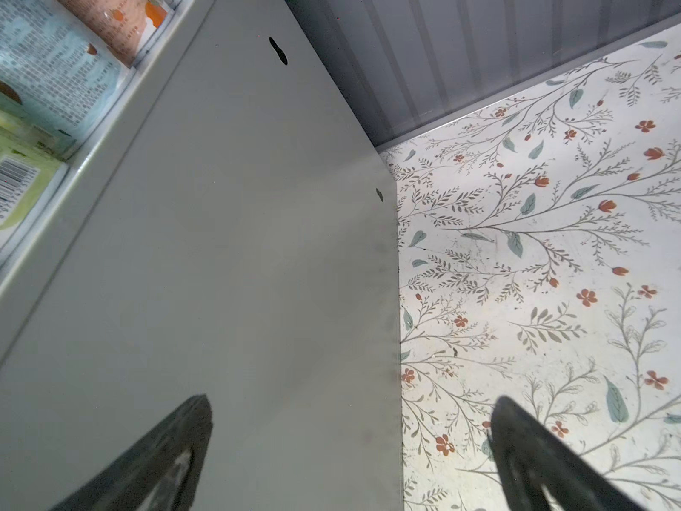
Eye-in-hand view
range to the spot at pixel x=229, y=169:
19.0 cm
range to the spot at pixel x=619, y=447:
23.7 cm
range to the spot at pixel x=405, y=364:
36.5 cm
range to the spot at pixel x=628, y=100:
34.4 cm
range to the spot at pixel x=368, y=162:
40.9 cm
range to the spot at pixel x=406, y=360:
36.7 cm
